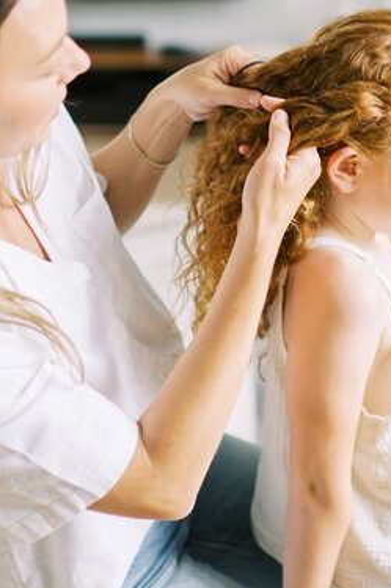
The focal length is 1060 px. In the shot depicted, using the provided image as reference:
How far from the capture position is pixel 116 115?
4.84 metres

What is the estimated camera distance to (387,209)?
1.01 metres

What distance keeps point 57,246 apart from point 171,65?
152 inches

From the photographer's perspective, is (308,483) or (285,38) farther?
(285,38)

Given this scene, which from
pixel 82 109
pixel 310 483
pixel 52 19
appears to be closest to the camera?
pixel 52 19

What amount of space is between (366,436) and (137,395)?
23 cm

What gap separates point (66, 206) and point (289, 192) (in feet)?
0.94

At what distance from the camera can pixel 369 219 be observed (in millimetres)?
1023

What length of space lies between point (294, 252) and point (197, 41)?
4.15 m

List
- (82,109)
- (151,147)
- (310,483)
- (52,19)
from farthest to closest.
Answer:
(82,109), (151,147), (310,483), (52,19)

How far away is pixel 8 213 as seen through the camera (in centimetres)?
102

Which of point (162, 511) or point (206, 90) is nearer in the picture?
point (162, 511)

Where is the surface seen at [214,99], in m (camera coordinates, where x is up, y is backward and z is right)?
(0.19, -1.07, 0.02)

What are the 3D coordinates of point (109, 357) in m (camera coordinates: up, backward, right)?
(-0.06, -1.01, -0.08)

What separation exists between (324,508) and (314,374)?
0.13 m

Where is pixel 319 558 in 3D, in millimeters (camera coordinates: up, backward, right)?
(-257, -1015, 120)

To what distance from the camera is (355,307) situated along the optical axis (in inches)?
37.7

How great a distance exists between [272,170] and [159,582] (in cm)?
43

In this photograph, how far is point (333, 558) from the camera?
102cm

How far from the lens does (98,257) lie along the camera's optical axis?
108 centimetres

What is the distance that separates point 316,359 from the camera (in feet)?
3.16

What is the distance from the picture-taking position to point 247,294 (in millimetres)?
868

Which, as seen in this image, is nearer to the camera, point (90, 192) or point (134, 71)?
point (90, 192)
